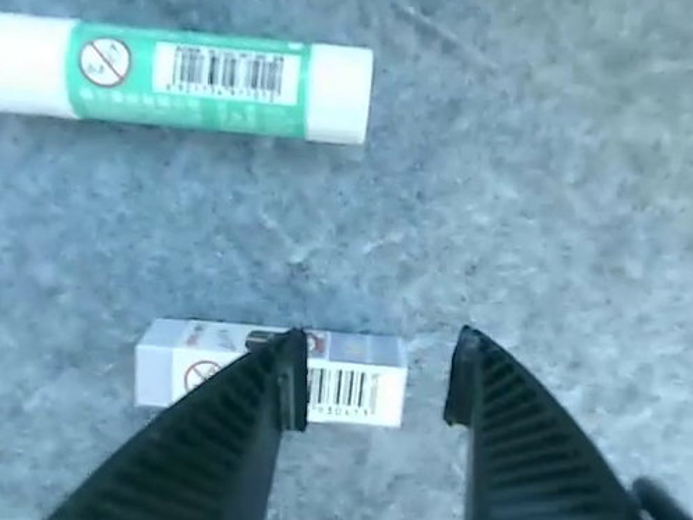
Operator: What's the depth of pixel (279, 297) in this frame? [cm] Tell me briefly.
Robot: Along the camera's viewing axis, pixel (279, 297) is 15.3 cm out.
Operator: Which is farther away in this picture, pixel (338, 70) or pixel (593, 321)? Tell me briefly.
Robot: Of pixel (338, 70) and pixel (593, 321), the one with the larger depth is pixel (593, 321).
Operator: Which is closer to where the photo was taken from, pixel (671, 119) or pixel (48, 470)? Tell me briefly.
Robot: Depth-wise, of pixel (671, 119) and pixel (48, 470), the nearer is pixel (671, 119).
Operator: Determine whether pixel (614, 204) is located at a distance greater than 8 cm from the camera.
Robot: Yes.
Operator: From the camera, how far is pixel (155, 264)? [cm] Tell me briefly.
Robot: Pixel (155, 264) lies at roughly 15.2 cm from the camera.
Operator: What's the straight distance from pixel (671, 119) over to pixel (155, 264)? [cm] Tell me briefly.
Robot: Measured in 3D, the distance from pixel (671, 119) to pixel (155, 264) is 12.4 cm.
